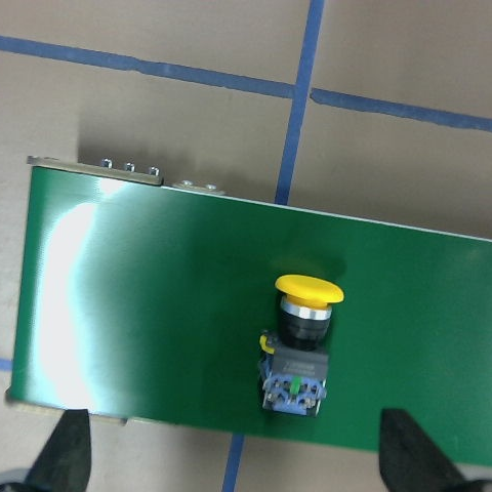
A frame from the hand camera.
Determine the length of the yellow button.
around 1.6 inches
Please check if the yellow button's width goes beyond 1.4 inches. (Y/N)
N
How far does the yellow button lie from the point of view of this shot?
around 11.1 inches
